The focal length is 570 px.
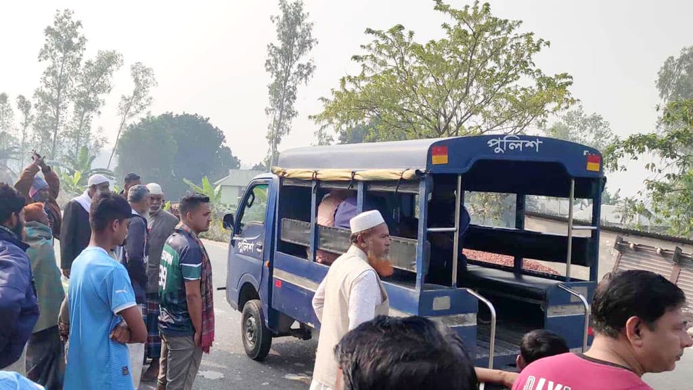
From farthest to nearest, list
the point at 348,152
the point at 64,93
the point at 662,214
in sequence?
the point at 64,93
the point at 662,214
the point at 348,152

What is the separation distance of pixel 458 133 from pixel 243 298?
13.0 metres

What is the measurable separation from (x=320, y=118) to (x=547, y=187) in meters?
15.1

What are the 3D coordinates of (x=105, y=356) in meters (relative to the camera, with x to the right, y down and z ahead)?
(-1.17, 0.78, 2.78)

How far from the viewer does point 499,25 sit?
16.9 metres

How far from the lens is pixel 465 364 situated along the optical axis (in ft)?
3.72

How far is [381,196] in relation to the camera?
543 cm

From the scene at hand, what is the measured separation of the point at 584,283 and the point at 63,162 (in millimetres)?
37860

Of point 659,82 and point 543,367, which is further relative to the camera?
point 659,82

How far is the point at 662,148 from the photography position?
13172 millimetres

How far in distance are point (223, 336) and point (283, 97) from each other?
31557 mm

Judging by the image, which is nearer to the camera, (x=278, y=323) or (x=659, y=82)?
(x=278, y=323)

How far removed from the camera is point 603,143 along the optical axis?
59.3m

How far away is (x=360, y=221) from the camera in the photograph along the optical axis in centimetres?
322

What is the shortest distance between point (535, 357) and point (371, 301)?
1035 mm

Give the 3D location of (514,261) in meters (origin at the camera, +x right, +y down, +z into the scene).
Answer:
(1.81, 0.72, 6.16)

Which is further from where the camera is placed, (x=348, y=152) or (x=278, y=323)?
(x=278, y=323)

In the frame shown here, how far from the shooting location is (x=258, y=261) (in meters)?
6.18

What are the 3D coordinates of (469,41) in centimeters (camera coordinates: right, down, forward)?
(371, -462, 1728)

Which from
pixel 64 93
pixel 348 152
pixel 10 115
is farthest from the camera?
pixel 10 115

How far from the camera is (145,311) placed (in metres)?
5.12

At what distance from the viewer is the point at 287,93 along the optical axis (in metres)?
37.5

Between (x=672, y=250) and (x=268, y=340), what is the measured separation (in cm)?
832
